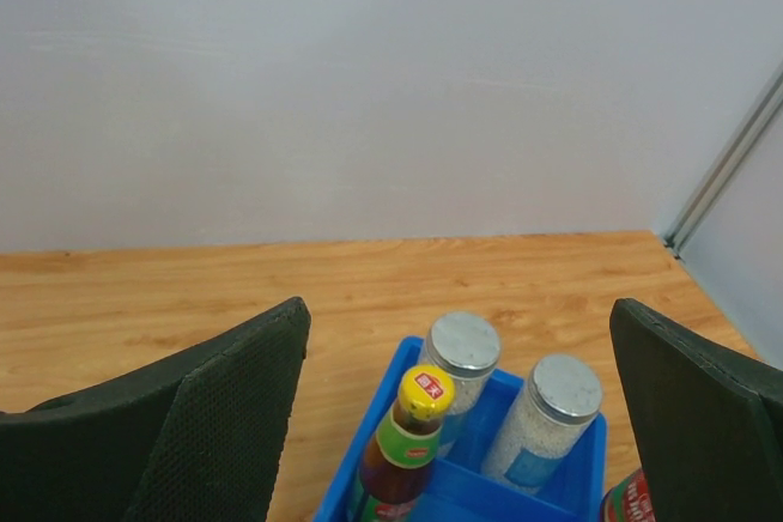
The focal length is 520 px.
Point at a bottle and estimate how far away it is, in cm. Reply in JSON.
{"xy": [394, 468], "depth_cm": 33.3}
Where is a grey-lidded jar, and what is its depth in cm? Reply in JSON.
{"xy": [556, 405], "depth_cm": 37.4}
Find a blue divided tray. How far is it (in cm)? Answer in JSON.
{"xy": [465, 497], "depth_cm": 43.8}
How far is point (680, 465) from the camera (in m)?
0.106
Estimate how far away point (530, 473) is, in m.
0.421
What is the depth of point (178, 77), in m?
0.469
